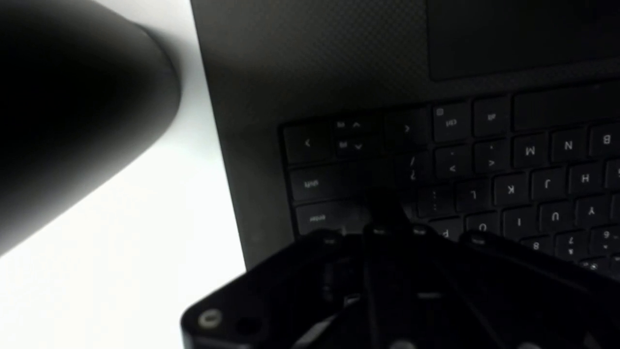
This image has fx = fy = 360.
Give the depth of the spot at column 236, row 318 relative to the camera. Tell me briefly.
Close to 86 mm.
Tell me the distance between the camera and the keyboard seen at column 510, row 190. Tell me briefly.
Maybe 177 mm.
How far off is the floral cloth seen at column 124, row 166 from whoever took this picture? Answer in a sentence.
I don't see the floral cloth anywhere in the frame.
